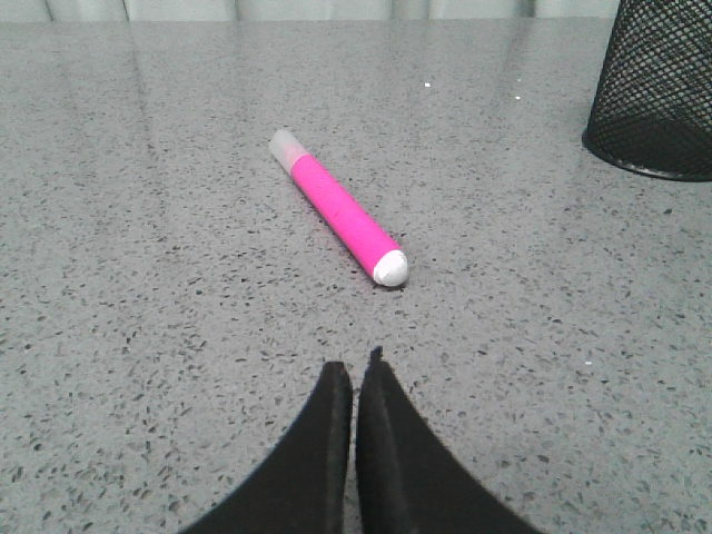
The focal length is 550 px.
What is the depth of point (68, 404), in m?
0.167
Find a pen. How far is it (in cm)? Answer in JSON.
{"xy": [374, 249], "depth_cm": 21.0}
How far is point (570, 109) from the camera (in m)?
0.362
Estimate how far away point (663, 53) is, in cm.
26.4
